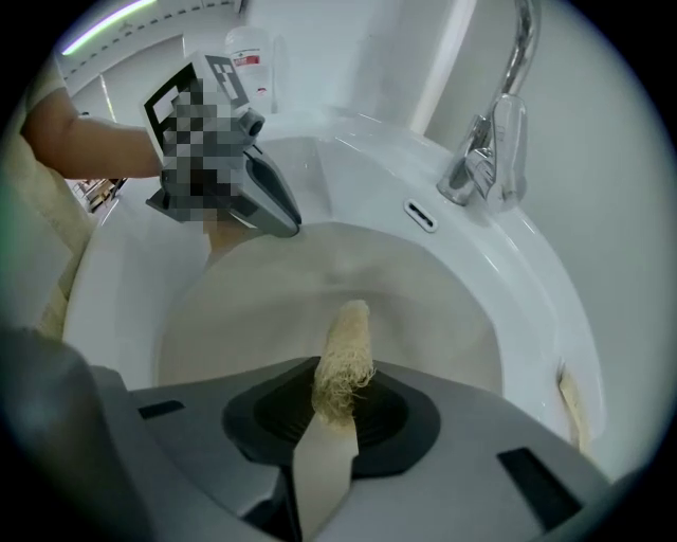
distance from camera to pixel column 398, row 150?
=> Pixel column 398, row 150 sits about 23.3 cm away.
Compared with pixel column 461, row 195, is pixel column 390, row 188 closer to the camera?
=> No.
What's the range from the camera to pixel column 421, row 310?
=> Its depth is about 18.4 cm.
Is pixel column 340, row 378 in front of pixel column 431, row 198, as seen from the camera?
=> Yes.
